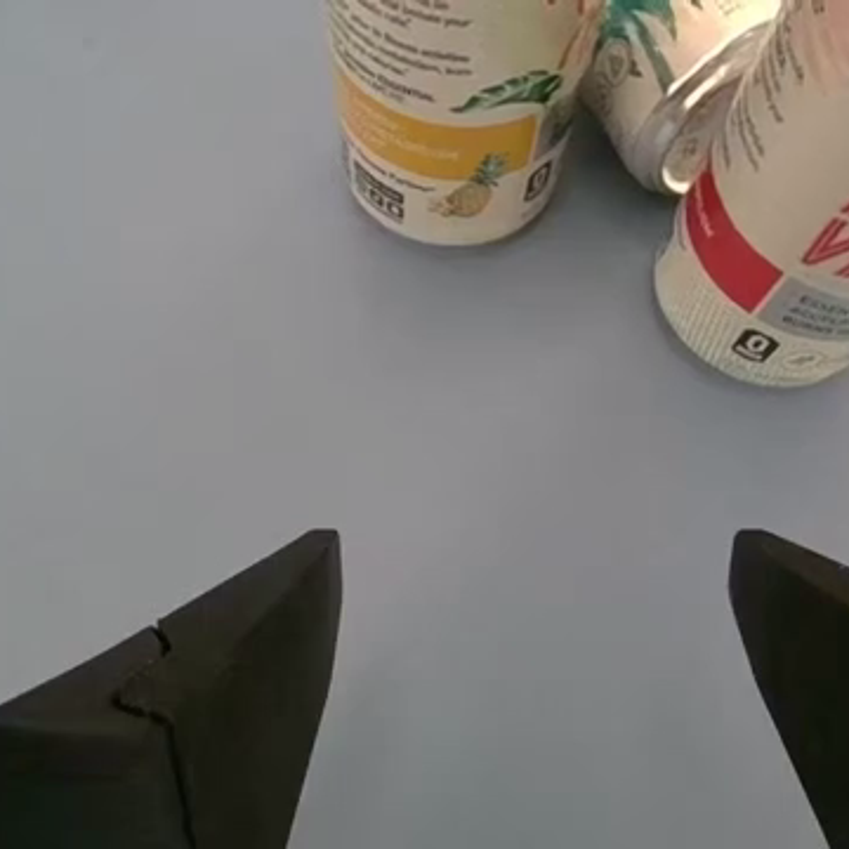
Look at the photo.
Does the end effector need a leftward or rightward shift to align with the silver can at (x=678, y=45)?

right

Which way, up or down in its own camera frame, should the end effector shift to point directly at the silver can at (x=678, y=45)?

up

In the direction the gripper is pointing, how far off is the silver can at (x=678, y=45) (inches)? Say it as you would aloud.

four inches

